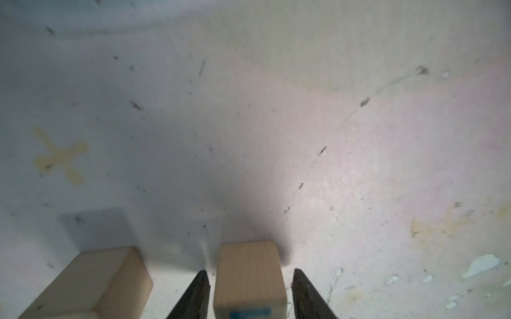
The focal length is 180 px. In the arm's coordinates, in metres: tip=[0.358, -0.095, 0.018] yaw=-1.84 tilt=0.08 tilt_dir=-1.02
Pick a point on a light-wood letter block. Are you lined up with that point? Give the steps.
Light-wood letter block: at (249, 273)
Where the gripper would land: (249, 266)
Offset right in the image: about -0.001 m
Offset up in the image: about 0.015 m, after correcting for the viewing angle (in raw pixels, the point is below the landing spot)
Image right, in the arm's axes = (cos(yaw), sin(yaw)) = (cos(-1.84), sin(-1.84)) = (-0.266, -0.964)
Image up, in the arm's axes = (-sin(yaw), cos(yaw)) = (0.964, -0.266)
Move = offset right * image right + offset up * image up = -0.001 * (-0.266, -0.964) + 0.015 * (0.964, -0.266) = (0.015, -0.003) m
Target = tip + move = (0.358, -0.095) + (0.015, -0.003) = (0.373, -0.098) m
Distance to move = sqrt(0.015^2 + (-0.003)^2) = 0.015 m
Lined up (within 0.02 m)? 0.015 < 0.02, so yes
